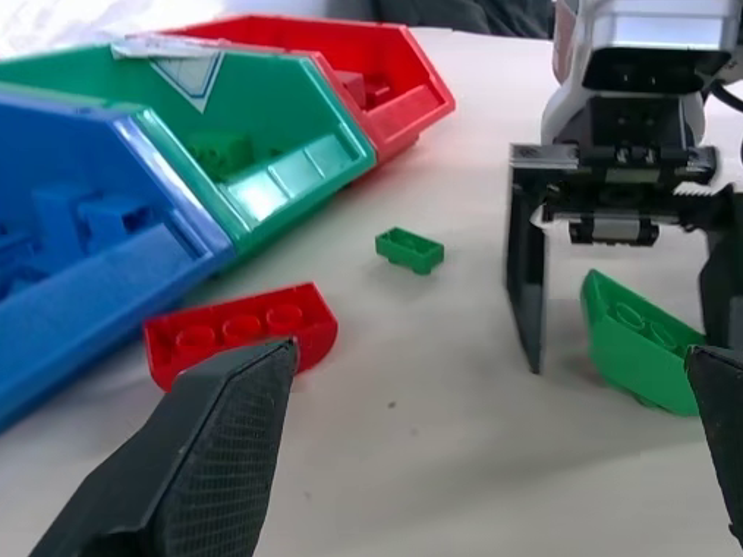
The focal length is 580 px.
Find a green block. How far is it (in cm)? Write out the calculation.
Location: (639, 345)
Edge pixels: (616, 386), (662, 311)
Size in the image = √((662 - 616)² + (386 - 311)²) = 88 px
Physical size ≈ 3.1 cm
Depth = focal length · physical size / size in the image = 580 · 3.1 / 88 = 20.4 cm
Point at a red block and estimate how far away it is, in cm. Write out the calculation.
Location: (183, 337)
Edge pixels: (148, 362), (335, 320)
Size in the image = √((335 - 148)² + (362 - 320)²) = 192 px
Physical size ≈ 6.3 cm
Depth = focal length · physical size / size in the image = 580 · 6.3 / 192 = 19.0 cm
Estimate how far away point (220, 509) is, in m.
0.069
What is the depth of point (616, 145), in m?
0.207
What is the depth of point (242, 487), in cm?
7.6
